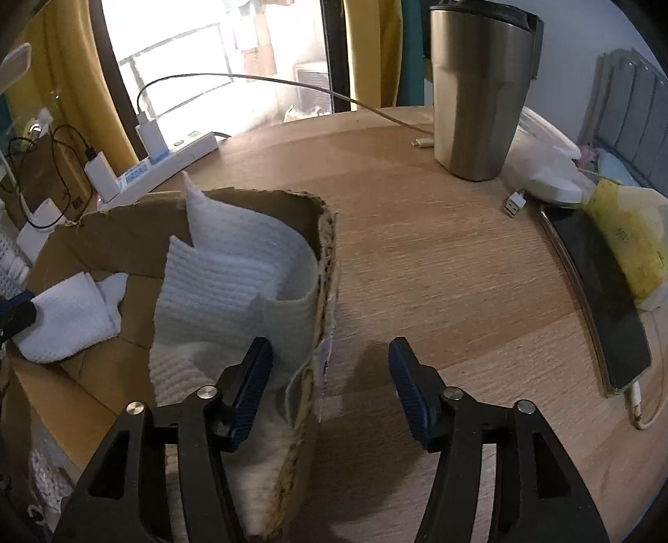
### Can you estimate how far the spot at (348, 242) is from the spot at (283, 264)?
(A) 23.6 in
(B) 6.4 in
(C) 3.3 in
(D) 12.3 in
(C)

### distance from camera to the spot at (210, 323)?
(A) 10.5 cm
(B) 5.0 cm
(A)

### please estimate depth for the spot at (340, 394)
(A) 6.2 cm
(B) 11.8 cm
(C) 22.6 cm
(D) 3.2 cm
(B)

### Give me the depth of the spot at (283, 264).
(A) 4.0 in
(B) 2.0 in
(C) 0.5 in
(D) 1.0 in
(A)

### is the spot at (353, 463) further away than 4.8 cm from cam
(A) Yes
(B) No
(A)

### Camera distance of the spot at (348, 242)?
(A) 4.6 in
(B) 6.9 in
(B)

